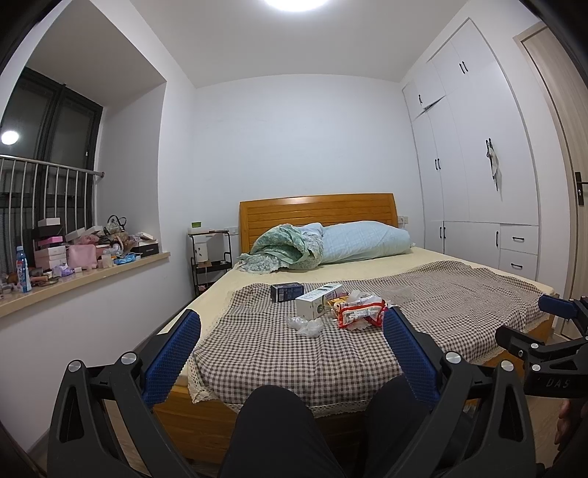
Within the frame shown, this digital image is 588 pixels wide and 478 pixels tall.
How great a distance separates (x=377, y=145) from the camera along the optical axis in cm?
239.9

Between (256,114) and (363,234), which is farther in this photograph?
(256,114)

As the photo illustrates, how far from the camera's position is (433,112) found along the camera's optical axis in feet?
5.833

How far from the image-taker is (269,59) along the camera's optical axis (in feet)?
6.387

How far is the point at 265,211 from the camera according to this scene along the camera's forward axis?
92.79 inches

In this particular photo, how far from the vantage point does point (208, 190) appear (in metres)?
2.372

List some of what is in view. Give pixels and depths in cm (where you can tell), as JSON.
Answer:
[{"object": "dark blue box", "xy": [287, 291], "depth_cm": 92.1}, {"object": "cluttered window sill", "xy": [85, 265]}, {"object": "red snack wrapper", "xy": [362, 313], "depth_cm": 61.0}, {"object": "black side rack", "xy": [211, 257], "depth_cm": 221.1}, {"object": "white carton", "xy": [317, 300], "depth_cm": 73.9}]

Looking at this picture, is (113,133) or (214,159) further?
(214,159)

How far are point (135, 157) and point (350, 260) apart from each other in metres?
2.103

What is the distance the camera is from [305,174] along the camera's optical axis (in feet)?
7.902

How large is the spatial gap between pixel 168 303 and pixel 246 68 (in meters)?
2.705

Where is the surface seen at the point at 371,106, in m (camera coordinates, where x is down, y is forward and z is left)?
(-1.782, 2.348, -1.030)

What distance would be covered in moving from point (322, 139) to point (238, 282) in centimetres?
190.9

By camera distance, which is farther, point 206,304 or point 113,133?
point 113,133

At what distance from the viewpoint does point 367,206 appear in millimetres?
2377

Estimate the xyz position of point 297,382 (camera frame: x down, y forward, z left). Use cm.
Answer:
(29.6, 43.2, -1.6)

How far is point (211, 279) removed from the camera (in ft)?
7.243

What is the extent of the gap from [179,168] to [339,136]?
1806 millimetres
